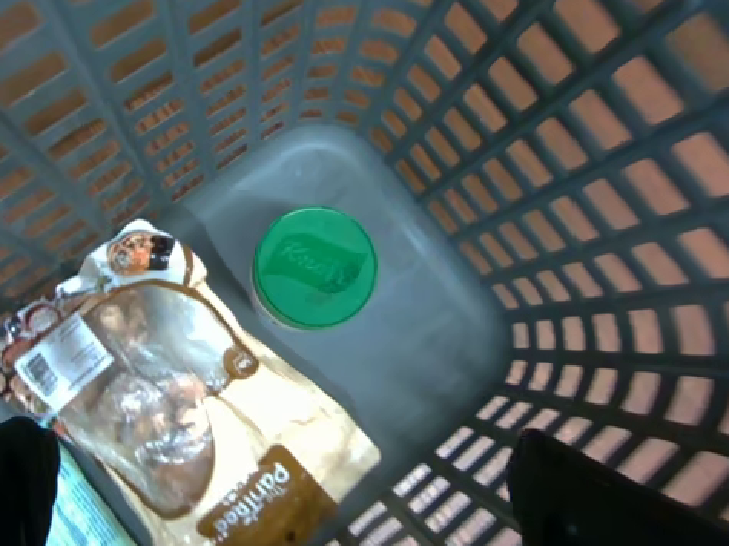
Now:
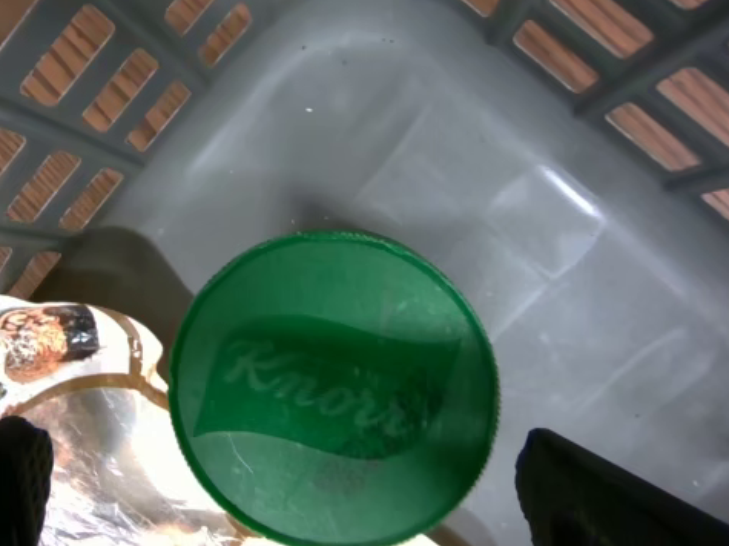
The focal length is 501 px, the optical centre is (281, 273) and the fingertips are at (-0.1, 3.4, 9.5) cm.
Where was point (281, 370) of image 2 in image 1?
[301, 254]
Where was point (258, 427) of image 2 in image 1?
[289, 274]
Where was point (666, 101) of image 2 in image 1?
[446, 201]
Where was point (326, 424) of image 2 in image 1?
[315, 277]
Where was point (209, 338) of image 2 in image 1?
[281, 236]
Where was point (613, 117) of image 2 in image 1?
[430, 206]
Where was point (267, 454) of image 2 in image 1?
[294, 282]
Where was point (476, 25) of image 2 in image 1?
[380, 155]
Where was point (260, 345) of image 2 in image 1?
[295, 243]
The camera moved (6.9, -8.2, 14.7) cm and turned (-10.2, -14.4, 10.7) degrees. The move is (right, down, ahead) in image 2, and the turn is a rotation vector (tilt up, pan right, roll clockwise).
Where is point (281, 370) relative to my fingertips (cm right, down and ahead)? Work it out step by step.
In image 1: (301, 254)
Lens distortion: small
Corrected for the turn = (301, 254) rotated by (10.2, 14.4, -10.7) degrees = (420, 144)
Parallax in y = 144 - 370 = -226 px
Pixels from centre = 144 - 273 = -129 px
Depth = (focal length × move down - pixels from centre × move ahead) / parallax = (501 × (-8.2) - (-129) × 14.7) / (-226) = (-4108.2 - (-1896.3)) / (-226) = -2211.9 / (-226) = 9.8 cm
Right of the camera = (x - centre x) × depth / focal length = (281 - 281) × 9.8 / 501 = 0.0 cm
Down from the camera = (y - centre y) × depth / focal length = (370 - 273) × 9.8 / 501 = 1.9 cm
From the fingertips = (right, down, depth) - fingertips = (0.0, 1.9, 9.8) - (-0.1, 3.4, 9.5) = (0.1, -1.5, 0.3) cm
Between the fingers? maybe
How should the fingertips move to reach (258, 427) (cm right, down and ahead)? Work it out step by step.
In image 1: (289, 274)
Lens distortion: small
Corrected for the turn = (289, 274) rotated by (10.2, 14.4, -10.7) degrees = (410, 168)
Parallax in y = 168 - 427 = -259 px
Pixels from centre = 168 - 273 = -105 px
Depth = (focal length × move down - pixels from centre × move ahead) / parallax = (501 × (-8.2) - (-105) × 14.7) / (-259) = (-4108.2 - (-1543.5)) / (-259) = -2564.7 / (-259) = 9.9 cm
Right of the camera = (x - centre x) × depth / focal length = (258 - 281) × 9.9 / 501 = -0.5 cm
Down from the camera = (y - centre y) × depth / focal length = (427 - 273) × 9.9 / 501 = 3.0 cm
From the fingertips = (right, down, depth) - fingertips = (-0.5, 3.0, 9.9) - (-0.1, 3.4, 9.5) = (-0.4, -0.4, 0.4) cm
Between the fingers? yes
